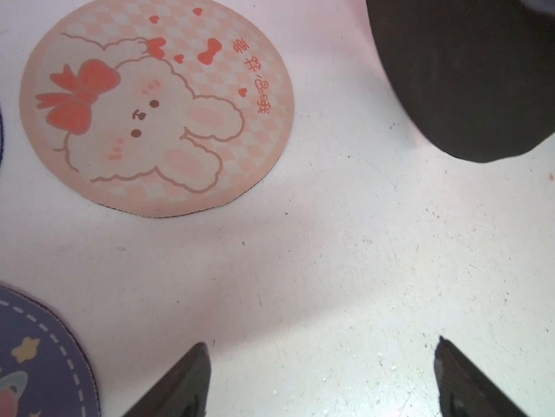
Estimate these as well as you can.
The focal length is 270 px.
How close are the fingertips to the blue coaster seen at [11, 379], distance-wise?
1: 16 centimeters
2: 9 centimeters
1
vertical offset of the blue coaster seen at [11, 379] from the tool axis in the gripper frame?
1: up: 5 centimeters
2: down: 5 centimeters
2
